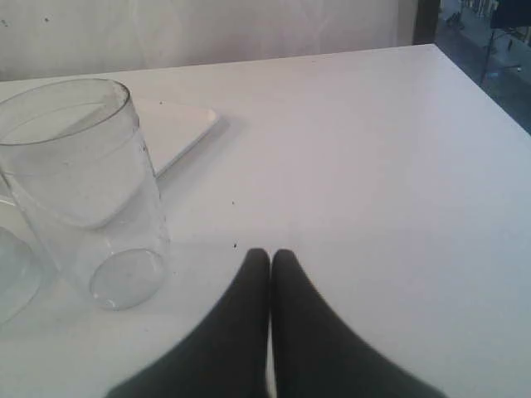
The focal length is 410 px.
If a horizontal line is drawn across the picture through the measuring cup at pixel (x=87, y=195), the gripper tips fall below it.
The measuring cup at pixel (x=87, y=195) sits 6.1 inches from the gripper's fingertips.
